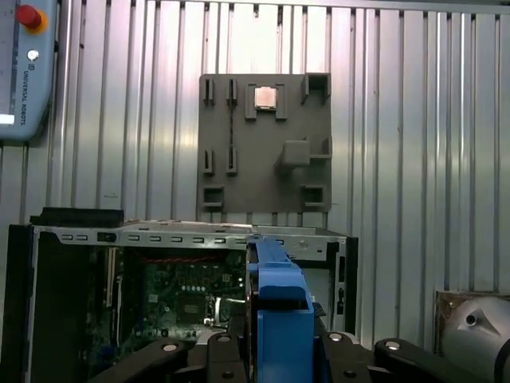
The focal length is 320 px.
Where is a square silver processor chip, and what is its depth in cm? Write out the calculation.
Location: (264, 93)
Edges: (254, 98), (276, 98)
Span in the image = 276 - 254 = 22 px
True span ≈ 3.3 cm
Distance = focal length * true span / span in the image = 320 * 3.3 / 22 = 48.0 cm
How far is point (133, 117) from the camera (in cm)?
50.3
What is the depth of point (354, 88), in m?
0.510
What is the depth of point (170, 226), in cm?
39.4
